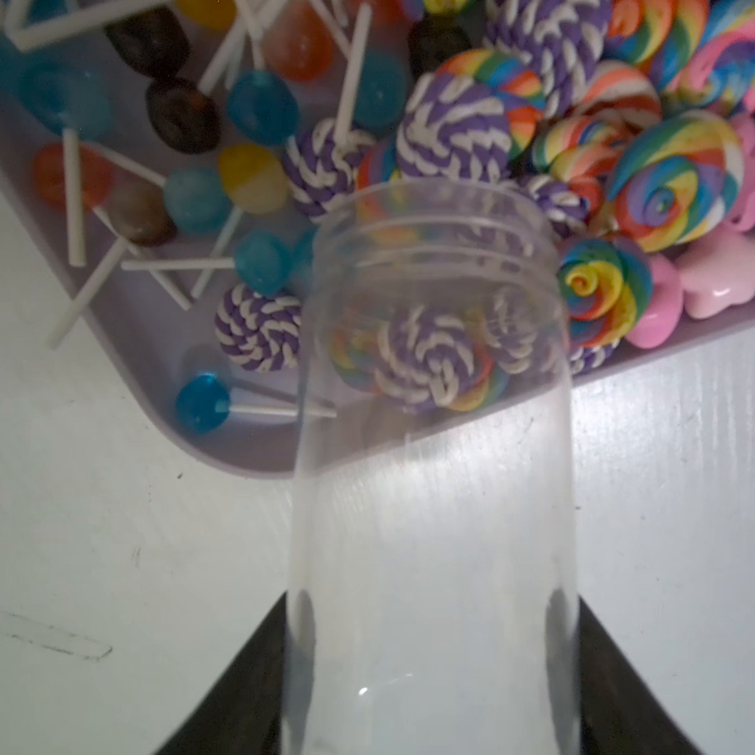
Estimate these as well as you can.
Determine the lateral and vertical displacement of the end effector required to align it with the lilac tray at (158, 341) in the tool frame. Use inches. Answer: left: 3.1, up: 1.6
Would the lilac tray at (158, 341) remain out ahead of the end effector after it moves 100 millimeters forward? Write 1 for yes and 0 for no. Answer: 0
